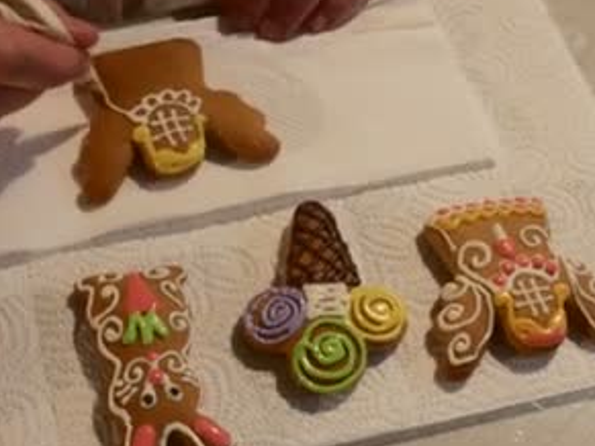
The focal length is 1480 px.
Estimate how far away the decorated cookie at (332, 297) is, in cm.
80.9
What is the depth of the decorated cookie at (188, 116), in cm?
89.3
